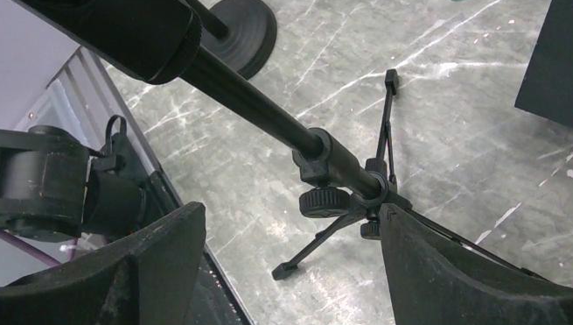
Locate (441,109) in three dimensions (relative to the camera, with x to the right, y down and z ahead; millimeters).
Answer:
(124, -42, 296)

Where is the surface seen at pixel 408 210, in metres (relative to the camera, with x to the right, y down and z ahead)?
(0.078, 0.031, 0.240)

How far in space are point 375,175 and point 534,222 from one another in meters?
0.121

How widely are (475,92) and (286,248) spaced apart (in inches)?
7.86

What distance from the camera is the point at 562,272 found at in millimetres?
231

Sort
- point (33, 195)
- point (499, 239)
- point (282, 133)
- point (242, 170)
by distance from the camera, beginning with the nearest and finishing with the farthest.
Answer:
point (282, 133)
point (499, 239)
point (33, 195)
point (242, 170)

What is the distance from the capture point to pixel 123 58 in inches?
3.12

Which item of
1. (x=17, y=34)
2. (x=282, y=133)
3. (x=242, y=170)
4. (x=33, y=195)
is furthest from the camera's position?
(x=17, y=34)

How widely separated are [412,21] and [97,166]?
1.249ft

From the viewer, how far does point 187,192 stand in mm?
401

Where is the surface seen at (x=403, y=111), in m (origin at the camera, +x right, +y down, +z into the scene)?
(0.098, -0.042, 0.311)

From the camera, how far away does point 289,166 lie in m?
0.350

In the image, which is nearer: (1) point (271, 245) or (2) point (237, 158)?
(1) point (271, 245)

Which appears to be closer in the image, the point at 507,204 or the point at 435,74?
the point at 507,204

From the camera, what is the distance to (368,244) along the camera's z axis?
0.296m

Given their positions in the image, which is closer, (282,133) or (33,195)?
(282,133)

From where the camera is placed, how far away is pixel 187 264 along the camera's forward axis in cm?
12.9

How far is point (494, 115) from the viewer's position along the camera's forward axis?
276 millimetres

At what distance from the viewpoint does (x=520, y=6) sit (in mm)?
288

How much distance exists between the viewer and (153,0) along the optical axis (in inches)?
3.02

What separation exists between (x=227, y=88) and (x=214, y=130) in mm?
306

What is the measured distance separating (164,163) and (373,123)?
0.237 metres

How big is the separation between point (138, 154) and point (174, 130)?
5.6cm
